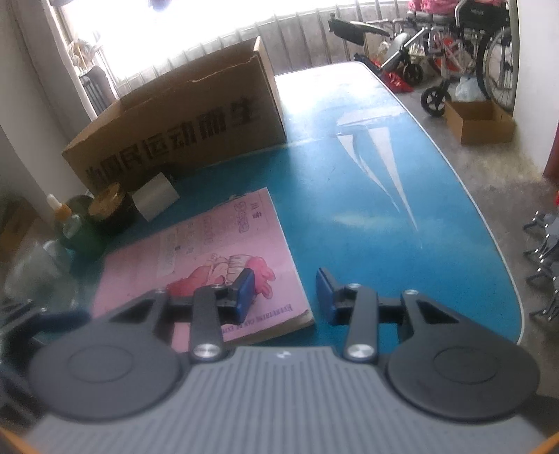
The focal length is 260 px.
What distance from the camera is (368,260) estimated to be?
0.566ft

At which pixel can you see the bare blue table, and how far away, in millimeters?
(384, 210), 198 millimeters

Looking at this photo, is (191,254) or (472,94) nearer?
(191,254)

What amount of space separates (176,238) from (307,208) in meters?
0.13

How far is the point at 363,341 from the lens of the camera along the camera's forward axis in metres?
0.06

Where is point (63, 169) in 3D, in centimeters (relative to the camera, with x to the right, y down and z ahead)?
(-108.3, -22.4, 92.5)

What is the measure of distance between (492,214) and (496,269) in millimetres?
767

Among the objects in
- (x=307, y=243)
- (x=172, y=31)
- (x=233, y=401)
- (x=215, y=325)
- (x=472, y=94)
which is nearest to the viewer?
(x=233, y=401)

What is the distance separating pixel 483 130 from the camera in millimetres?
855

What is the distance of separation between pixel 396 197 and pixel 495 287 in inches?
4.36

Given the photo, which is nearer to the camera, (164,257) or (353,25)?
(164,257)

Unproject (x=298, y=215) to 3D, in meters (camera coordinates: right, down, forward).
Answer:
(0.013, 0.000, 0.221)

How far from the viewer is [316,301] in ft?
0.53

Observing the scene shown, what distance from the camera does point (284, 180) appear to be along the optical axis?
26.0cm

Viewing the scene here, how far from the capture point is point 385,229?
18.5cm

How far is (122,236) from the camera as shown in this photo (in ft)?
0.90

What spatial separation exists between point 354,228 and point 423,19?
142.3 centimetres

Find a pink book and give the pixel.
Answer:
(206, 265)

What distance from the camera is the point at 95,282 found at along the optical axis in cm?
23.5
